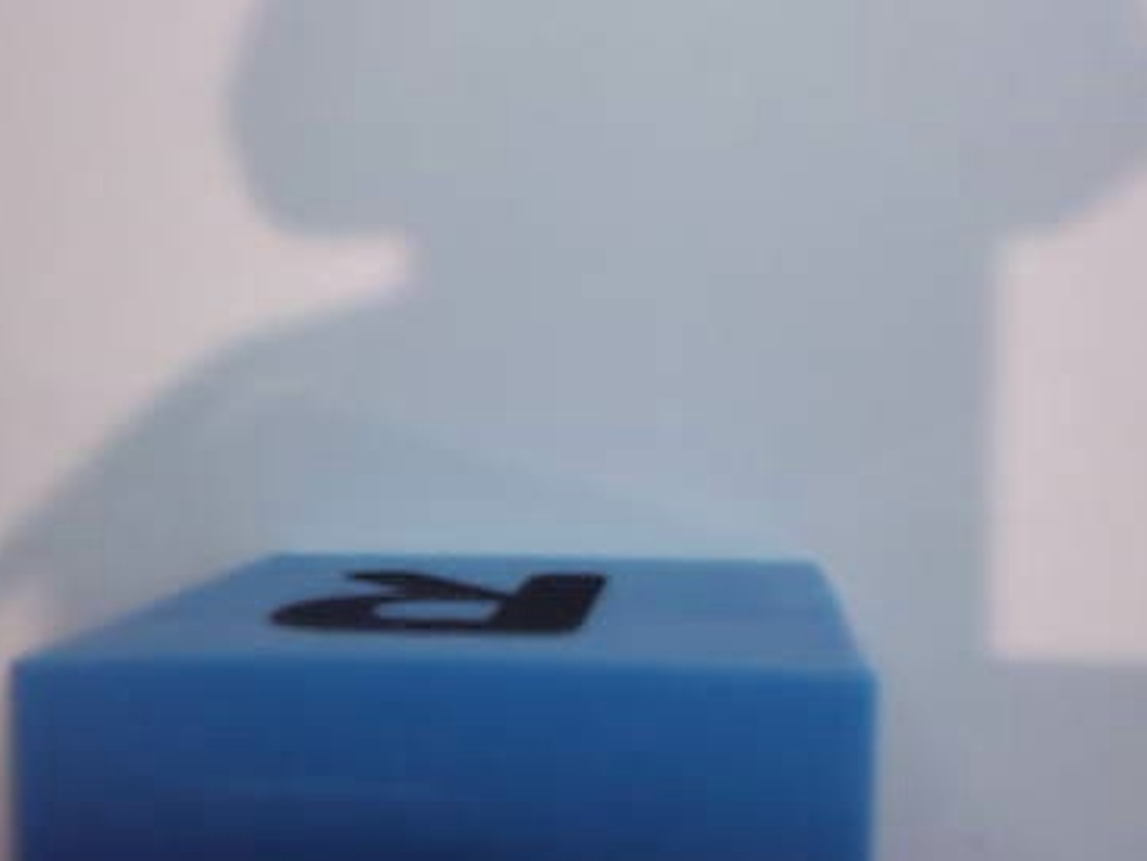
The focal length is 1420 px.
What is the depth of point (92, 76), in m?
0.130
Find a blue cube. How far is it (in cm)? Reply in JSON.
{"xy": [435, 853], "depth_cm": 8.0}
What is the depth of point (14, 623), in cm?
13.2
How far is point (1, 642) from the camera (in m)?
0.132
